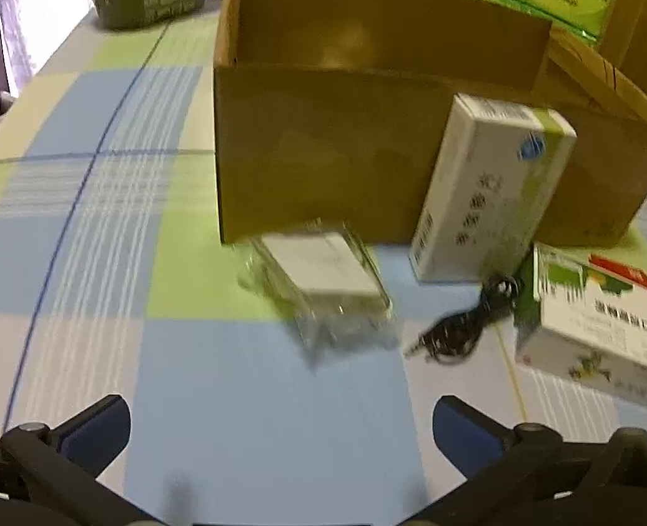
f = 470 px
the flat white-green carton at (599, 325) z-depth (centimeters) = 24.3
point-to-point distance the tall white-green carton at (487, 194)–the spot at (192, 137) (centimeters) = 25.1
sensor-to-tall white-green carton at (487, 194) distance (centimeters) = 25.1
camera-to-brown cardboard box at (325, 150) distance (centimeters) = 25.2
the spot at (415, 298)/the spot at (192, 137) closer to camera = spot at (415, 298)
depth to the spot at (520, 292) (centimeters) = 28.6
